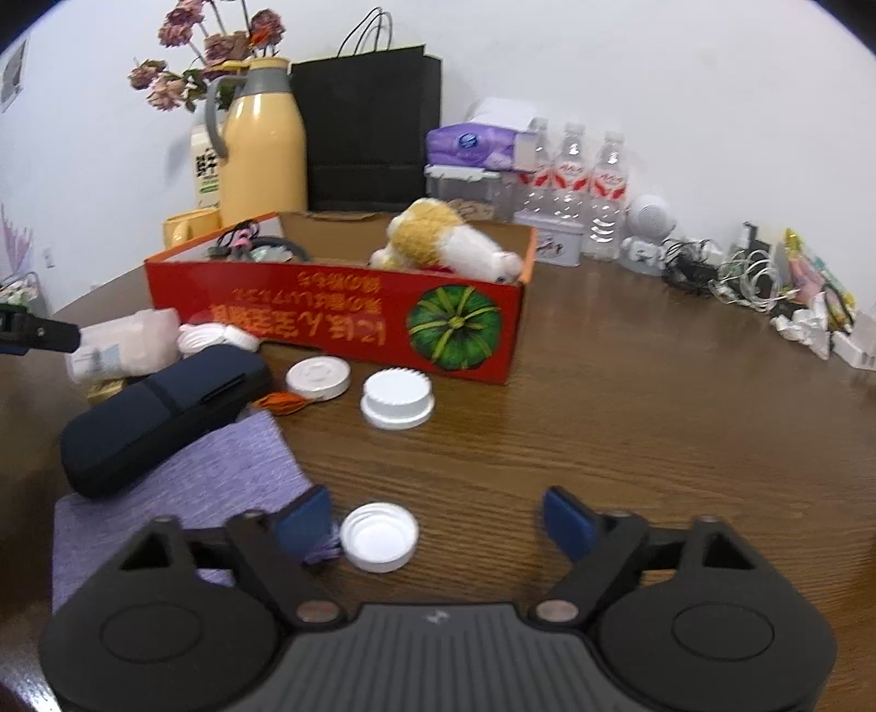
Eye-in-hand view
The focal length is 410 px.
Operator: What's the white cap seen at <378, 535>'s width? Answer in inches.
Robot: 1.2in
